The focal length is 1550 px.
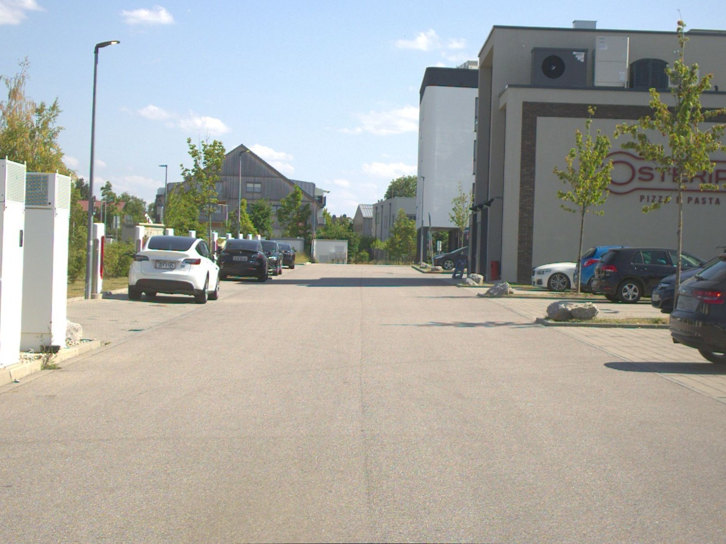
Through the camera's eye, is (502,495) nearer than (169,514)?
No

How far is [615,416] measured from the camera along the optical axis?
13.2 m

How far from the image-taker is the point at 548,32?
57706 millimetres

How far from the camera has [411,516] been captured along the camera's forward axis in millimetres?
8692

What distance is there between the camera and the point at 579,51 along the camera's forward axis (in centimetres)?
5601

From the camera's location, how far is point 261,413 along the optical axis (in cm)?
1343

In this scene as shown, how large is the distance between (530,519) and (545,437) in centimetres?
337

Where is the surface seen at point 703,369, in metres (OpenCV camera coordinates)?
(4.01, 1.15, 18.38)

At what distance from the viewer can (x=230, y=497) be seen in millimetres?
9254

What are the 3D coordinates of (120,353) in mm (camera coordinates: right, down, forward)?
(-3227, 1080, 20683)

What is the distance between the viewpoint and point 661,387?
15795 millimetres

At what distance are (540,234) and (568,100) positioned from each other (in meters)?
4.73

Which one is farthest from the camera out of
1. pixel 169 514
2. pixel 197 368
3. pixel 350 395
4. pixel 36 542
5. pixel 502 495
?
pixel 197 368

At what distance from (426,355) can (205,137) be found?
151ft

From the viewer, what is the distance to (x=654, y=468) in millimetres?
10498

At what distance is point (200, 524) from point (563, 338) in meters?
15.9

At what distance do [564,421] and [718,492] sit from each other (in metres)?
3.27

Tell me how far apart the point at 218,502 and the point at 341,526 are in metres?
1.07

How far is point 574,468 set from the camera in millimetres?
10453

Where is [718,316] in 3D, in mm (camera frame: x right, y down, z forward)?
(4078, 509, 17857)

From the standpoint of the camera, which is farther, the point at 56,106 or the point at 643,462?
the point at 56,106

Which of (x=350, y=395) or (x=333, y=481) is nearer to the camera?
(x=333, y=481)

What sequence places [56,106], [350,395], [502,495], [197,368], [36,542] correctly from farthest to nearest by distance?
[56,106]
[197,368]
[350,395]
[502,495]
[36,542]
